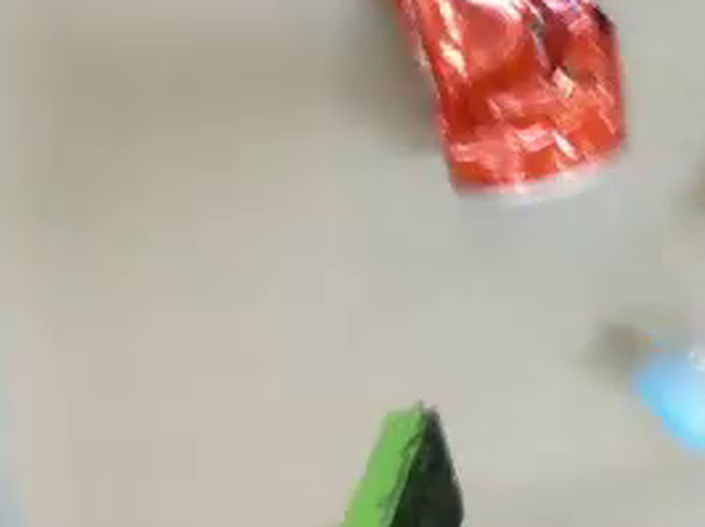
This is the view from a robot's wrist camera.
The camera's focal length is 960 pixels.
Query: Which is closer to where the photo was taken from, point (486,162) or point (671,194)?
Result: point (486,162)
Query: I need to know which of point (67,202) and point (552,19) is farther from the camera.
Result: point (67,202)
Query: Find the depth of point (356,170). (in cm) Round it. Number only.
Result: 28
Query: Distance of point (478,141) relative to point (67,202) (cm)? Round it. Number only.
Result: 12
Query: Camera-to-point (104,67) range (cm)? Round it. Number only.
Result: 26
